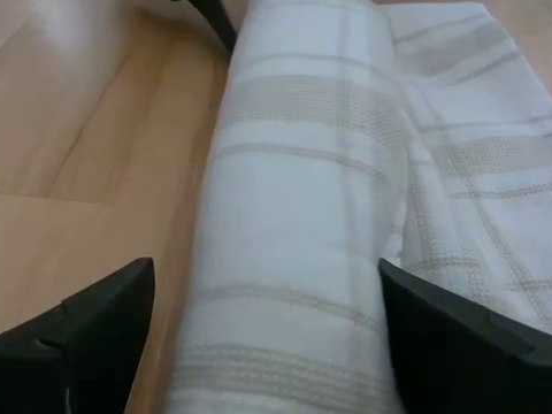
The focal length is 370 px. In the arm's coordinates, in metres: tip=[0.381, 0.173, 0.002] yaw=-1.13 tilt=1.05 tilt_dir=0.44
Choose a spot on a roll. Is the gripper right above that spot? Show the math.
Roll: at (305, 207)
Where the gripper would land: (264, 272)
Error right in the image ≈ 0.011 m
Error up in the image ≈ 0.012 m
Image right, in the arm's axes = (cos(yaw), sin(yaw)) = (cos(-1.13), sin(-1.13)) = (0.427, -0.904)
Image up, in the arm's axes = (-sin(yaw), cos(yaw)) = (0.904, 0.427)
Move = error right * image right + error up * image up = 0.011 * (0.427, -0.904) + 0.012 * (0.904, 0.427) = (0.016, -0.005) m
New position = tip + move = (0.381, 0.173) + (0.016, -0.005) = (0.397, 0.168) m
Distance to move = sqrt(0.016^2 + (-0.005)^2) = 0.017 m
Lined up (within 0.02 m)? 0.017 < 0.02, so yes
